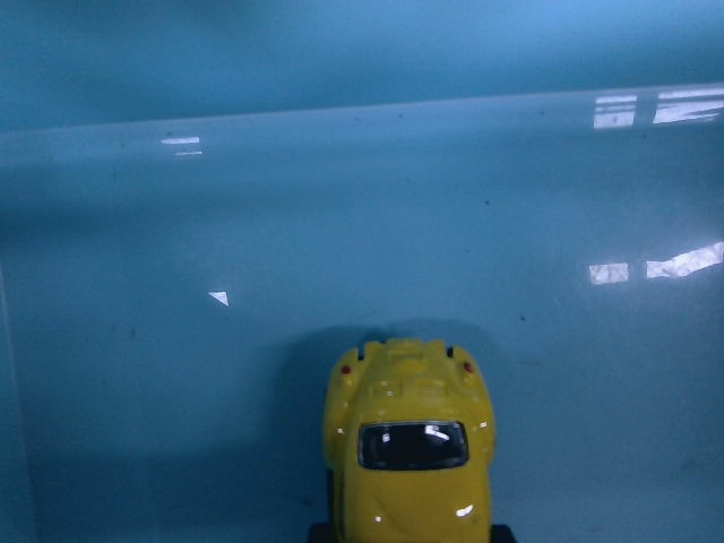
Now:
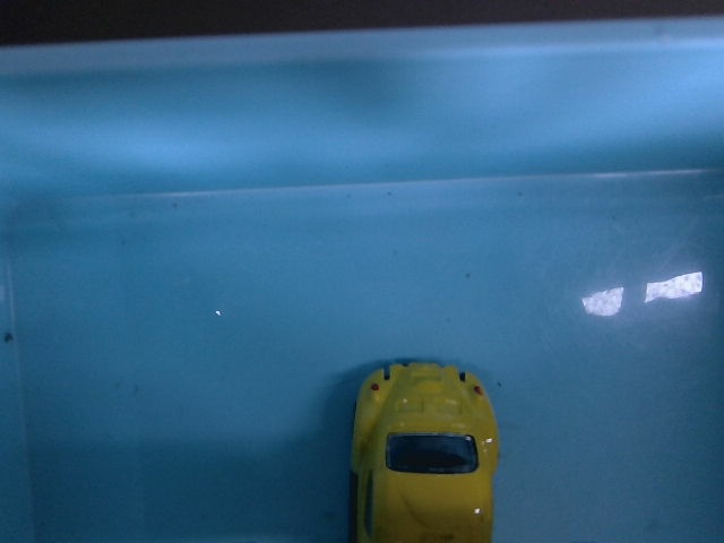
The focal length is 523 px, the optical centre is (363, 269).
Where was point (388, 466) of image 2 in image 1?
moved
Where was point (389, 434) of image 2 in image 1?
moved
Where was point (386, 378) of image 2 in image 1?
moved
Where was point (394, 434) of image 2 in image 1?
moved
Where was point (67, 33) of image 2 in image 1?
out of view
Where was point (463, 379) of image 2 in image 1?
moved
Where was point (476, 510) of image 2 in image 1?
moved
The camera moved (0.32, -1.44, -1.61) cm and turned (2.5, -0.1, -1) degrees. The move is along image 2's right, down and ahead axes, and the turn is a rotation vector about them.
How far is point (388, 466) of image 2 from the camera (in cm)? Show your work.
Same point in image 1: it moved, so can't triangulate
Estimated depth ≈ 14.4 cm
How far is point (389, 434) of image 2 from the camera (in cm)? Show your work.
Same point in image 1: it moved, so can't triangulate
Estimated depth ≈ 15.0 cm
